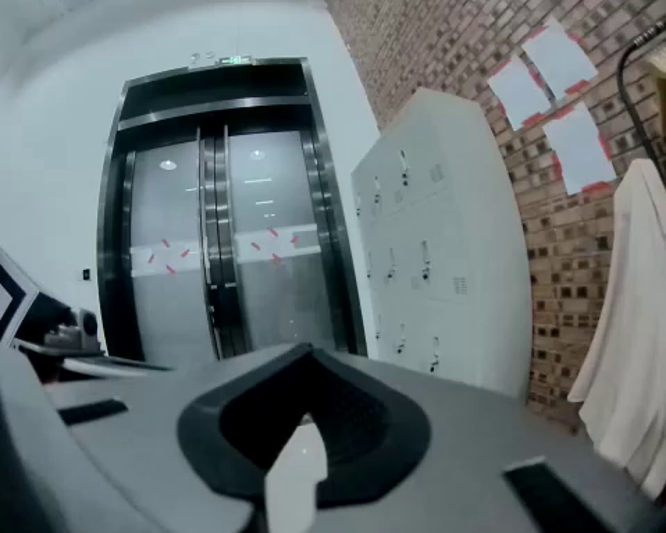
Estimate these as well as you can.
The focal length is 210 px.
<question>I want to know how far the spot at pixel column 492, row 249 is from the spot at pixel column 127, row 273. Answer in m.</question>
<answer>2.36</answer>
<question>I'm wondering how far the spot at pixel column 494, row 334 is from the spot at pixel column 218, row 219. Answer in m.</question>
<answer>1.83</answer>
<question>Depth estimate for the spot at pixel column 218, row 219, please. Answer in m.</question>
<answer>1.49</answer>
<question>From the spot at pixel column 263, row 167, how far is the spot at pixel column 478, row 81? Answer in m.</question>
<answer>1.65</answer>
